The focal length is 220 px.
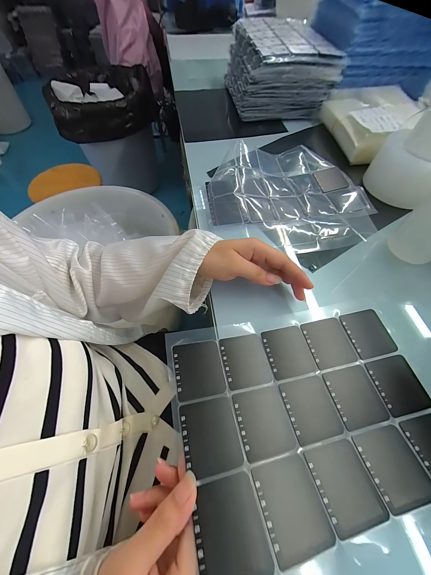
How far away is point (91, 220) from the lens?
25.59 inches

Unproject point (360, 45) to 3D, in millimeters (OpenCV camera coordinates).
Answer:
(296, -494, 440)

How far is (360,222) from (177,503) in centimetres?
41.7

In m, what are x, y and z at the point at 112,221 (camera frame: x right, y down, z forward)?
(-0.313, -0.199, 0.653)

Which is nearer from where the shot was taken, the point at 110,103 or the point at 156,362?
the point at 156,362

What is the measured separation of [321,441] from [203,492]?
117 mm

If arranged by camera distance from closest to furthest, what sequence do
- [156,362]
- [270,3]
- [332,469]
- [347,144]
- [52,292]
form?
[332,469]
[52,292]
[156,362]
[347,144]
[270,3]

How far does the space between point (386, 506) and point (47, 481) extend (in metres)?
0.27

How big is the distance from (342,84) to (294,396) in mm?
646

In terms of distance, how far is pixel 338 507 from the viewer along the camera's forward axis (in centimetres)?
17.4

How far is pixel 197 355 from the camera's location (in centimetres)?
23.6

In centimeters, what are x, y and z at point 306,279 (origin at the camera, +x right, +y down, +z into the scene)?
(10.7, -0.9, 25.4)

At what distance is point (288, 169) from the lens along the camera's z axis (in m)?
0.42

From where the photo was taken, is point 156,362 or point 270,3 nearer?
point 156,362

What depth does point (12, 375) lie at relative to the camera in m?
0.17

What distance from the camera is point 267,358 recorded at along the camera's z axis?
0.810 feet

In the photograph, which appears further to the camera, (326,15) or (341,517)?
(326,15)

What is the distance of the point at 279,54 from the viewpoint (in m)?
0.42

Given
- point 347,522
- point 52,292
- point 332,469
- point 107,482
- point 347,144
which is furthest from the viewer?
point 347,144

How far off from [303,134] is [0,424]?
0.69 m

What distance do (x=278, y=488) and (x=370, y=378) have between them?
5.90 inches

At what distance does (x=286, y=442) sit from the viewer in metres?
0.20

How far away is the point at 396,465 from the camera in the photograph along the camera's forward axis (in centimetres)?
19.7
